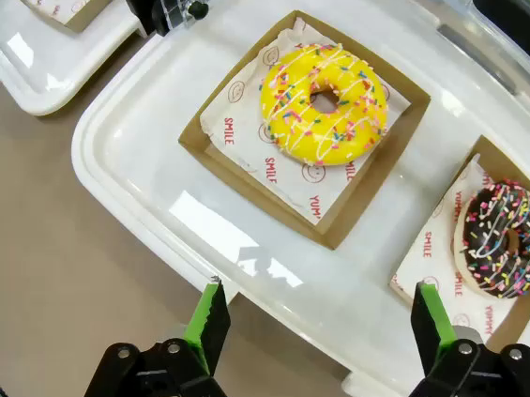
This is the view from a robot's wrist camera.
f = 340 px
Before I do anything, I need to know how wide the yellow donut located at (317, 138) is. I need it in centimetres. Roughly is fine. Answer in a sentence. The yellow donut located at (317, 138) is approximately 9cm in width.
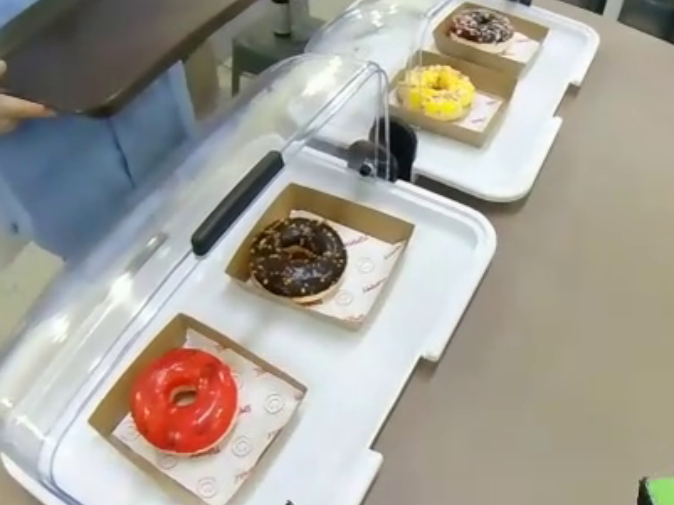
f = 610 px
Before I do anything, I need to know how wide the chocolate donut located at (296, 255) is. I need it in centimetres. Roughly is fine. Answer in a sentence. The chocolate donut located at (296, 255) is approximately 9cm in width.
